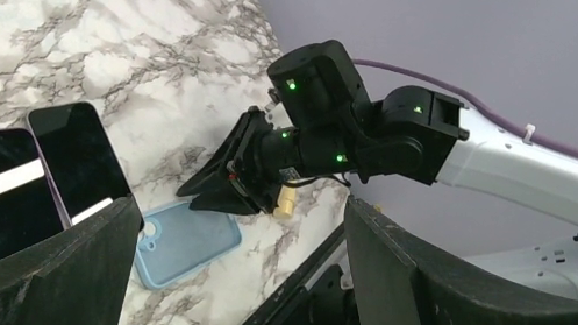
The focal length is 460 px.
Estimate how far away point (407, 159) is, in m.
0.394
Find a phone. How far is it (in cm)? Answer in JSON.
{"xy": [5, 192], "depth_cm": 38.0}
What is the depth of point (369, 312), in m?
0.122
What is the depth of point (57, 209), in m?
0.409
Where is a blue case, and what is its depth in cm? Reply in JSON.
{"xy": [180, 240], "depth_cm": 51.0}
